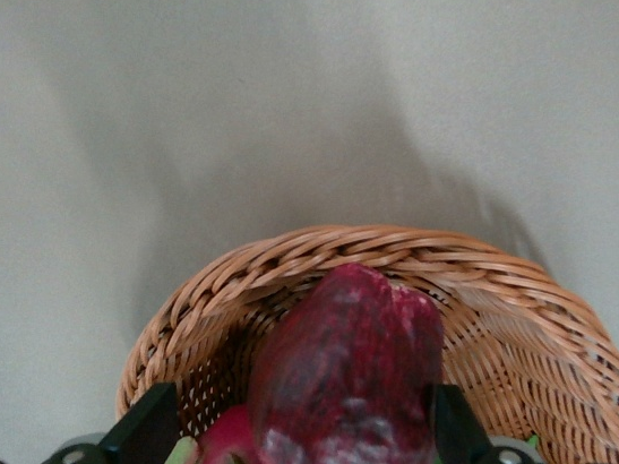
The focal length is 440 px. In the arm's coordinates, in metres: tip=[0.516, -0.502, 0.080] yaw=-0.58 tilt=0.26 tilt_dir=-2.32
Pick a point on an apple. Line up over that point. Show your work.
Apple: pixel (346, 403)
Where the gripper would land: (306, 409)
Offset right in the picture ≈ 0.015 m
Offset up in the picture ≈ 0.018 m
Picture right, in the arm's axes = (cos(yaw), sin(yaw)) = (cos(-0.58), sin(-0.58)) = (0.836, -0.548)
Picture up, in the arm's axes = (-sin(yaw), cos(yaw)) = (0.548, 0.836)
Move = offset right × picture right + offset up × picture up = 0.015 × (0.836, -0.548) + 0.018 × (0.548, 0.836) = (0.022, 0.007) m
Goal = tip + move = (0.516, -0.502) + (0.022, 0.007) = (0.538, -0.495) m
Length of the move = √(0.022² + 0.007²) = 0.023 m
Already lined up (within 0.02 m)? 0.023 ≥ 0.02, so no
